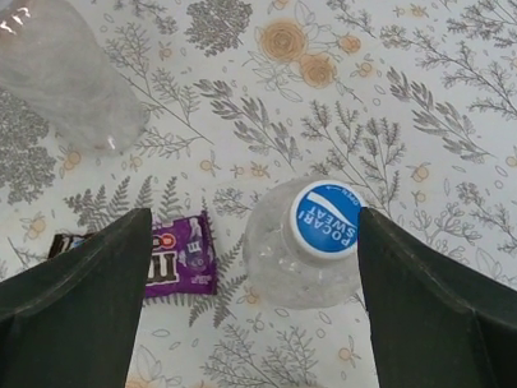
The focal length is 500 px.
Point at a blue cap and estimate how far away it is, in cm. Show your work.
Position in the image: (327, 207)
Opposite edges: (318, 256), (332, 180)
Apparent size = √((332 − 318)² + (256 − 180)²) = 77 px
True size ≈ 2.8 cm
Distance = focal length × true size ÷ apparent size = 500 × 2.8 ÷ 77 = 18.2 cm
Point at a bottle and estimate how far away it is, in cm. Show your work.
Position in the image: (23, 35)
Opposite edges: (1, 85), (67, 3)
Apparent size = √((67 − 1)² + (85 − 3)²) = 105 px
True size ≈ 5.6 cm
Distance = focal length × true size ÷ apparent size = 500 × 5.6 ÷ 105 = 26.7 cm
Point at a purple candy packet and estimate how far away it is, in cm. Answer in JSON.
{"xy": [183, 262], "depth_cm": 36.9}
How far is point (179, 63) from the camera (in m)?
0.430
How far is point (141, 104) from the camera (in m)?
0.398
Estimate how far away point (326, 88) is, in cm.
42.2
